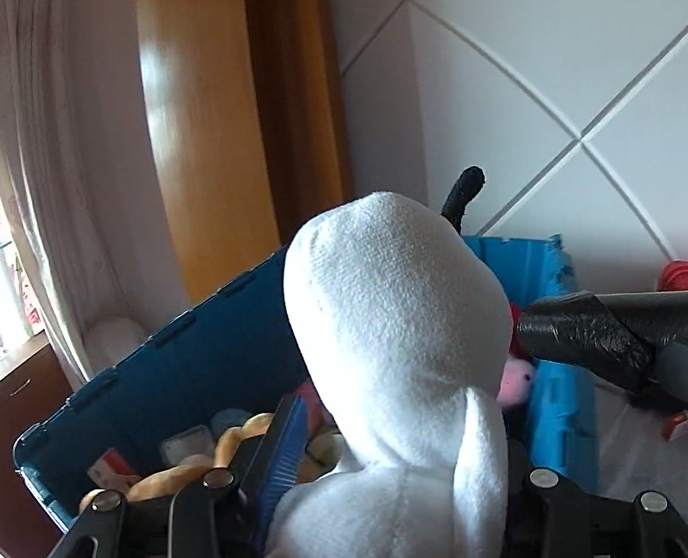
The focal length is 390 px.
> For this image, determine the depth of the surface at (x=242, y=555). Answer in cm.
Somewhere near 6.3 centimetres.
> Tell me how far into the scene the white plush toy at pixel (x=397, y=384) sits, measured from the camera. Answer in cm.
Close to 8.4 centimetres.
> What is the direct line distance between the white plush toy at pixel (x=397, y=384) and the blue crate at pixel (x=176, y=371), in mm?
Around 360 millimetres, point to point.
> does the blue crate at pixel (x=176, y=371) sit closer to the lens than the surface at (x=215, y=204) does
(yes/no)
yes
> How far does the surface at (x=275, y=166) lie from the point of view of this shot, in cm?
66.9 centimetres, roughly.
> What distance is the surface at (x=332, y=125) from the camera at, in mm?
The depth is 623 millimetres.
